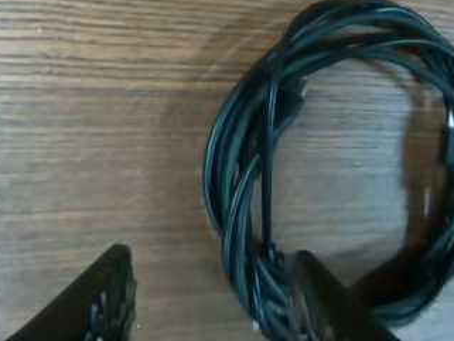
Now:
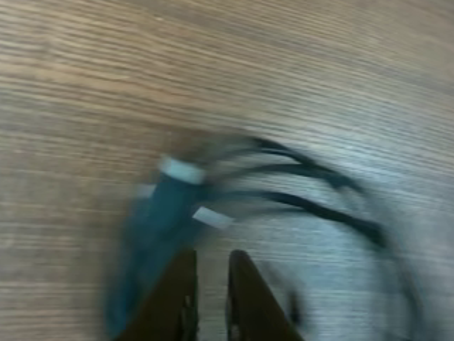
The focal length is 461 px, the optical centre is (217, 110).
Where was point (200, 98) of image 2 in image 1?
[152, 45]
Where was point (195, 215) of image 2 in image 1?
moved
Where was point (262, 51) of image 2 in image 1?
out of view
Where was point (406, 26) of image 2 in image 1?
out of view
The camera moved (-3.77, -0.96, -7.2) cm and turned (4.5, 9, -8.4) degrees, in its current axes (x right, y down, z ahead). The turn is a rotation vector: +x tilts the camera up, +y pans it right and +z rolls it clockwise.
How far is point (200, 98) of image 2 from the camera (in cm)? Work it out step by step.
In image 1: (152, 45)
Lens distortion: small
With the camera's turn undone = (152, 45) rotated by (-4.5, -9, 8.4) degrees = (85, 66)
Disparity in x = 85 - 200 = -115 px
Pixels from centre = 85 - 217 = -132 px
Depth = (focal length * move right - pixels from centre * move ahead) / disparity = (461 * (-3.77) - (-132) * (-7.2)) / (-115) = (-1737.97 - 950.4) / (-115) = -2688.37 / (-115) = 23.4 cm
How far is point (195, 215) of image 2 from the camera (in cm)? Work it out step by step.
In image 1: it moved, so can't triangulate
Estimated depth ~ 23.4 cm
